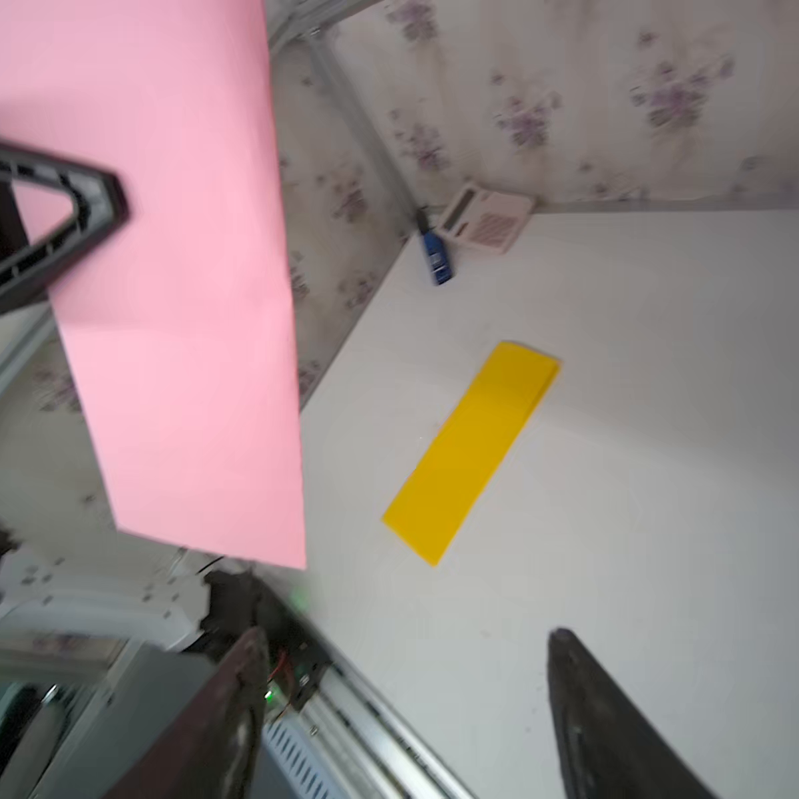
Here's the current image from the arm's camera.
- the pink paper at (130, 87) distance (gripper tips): 7.3 inches
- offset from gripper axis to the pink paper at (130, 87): left 3.7 inches, up 4.2 inches
